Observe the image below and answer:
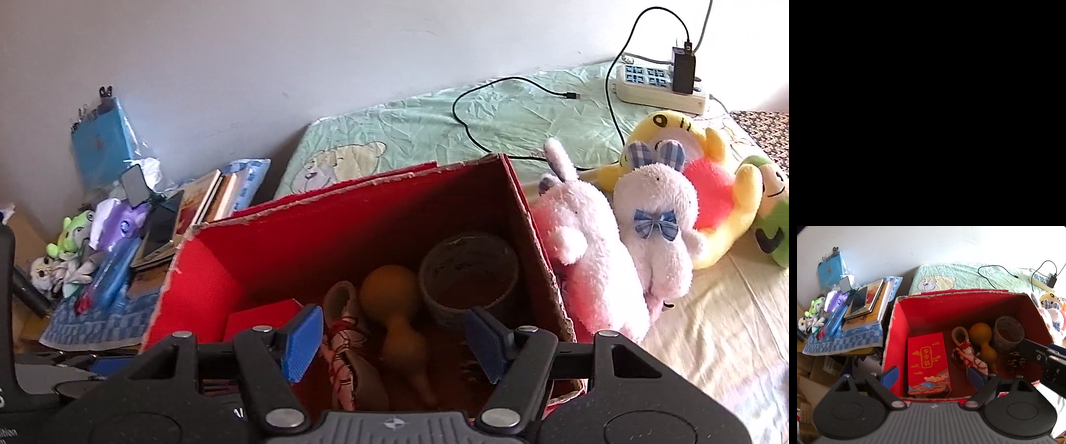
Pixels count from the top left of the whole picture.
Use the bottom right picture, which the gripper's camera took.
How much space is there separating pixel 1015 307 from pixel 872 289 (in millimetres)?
538

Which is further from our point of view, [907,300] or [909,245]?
[909,245]

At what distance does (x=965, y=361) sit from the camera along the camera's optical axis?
9.34 inches

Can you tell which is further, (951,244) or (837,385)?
(951,244)

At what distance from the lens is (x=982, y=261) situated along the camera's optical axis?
0.54 meters

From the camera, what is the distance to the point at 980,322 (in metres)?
0.28

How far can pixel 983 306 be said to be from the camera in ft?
0.85

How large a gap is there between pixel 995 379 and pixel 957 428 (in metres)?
0.06

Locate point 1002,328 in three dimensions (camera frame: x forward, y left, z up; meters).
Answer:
(0.309, -0.183, 0.024)

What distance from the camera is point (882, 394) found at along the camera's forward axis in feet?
0.22

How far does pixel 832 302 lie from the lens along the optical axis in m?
0.45

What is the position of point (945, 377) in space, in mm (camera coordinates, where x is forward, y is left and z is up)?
(225, -18, -75)

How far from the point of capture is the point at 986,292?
0.743 feet

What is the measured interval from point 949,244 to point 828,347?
71.2 centimetres

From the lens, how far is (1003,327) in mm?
305

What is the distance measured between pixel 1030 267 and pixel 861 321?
0.93 meters

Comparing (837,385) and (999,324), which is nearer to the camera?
(837,385)

